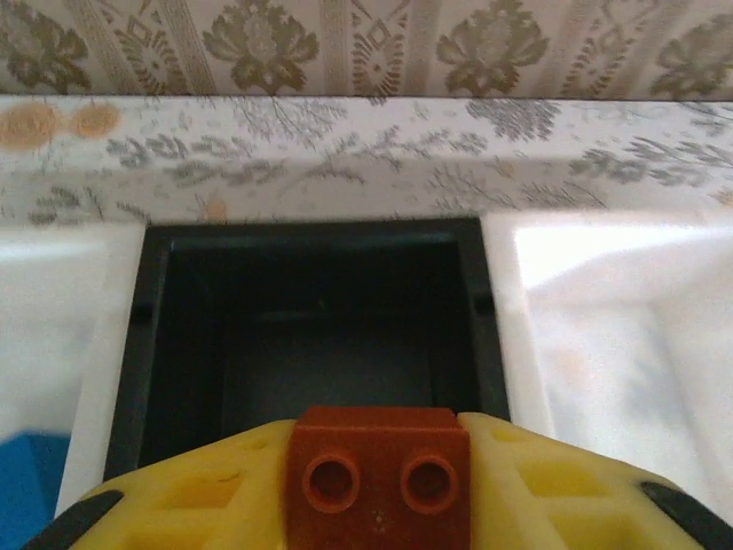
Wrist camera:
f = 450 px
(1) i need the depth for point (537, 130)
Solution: 280 mm
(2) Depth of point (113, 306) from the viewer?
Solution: 145 mm
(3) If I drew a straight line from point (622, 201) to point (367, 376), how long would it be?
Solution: 182 mm
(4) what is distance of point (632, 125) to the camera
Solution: 284 mm
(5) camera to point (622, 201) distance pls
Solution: 261 mm
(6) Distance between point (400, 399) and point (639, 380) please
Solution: 118 mm
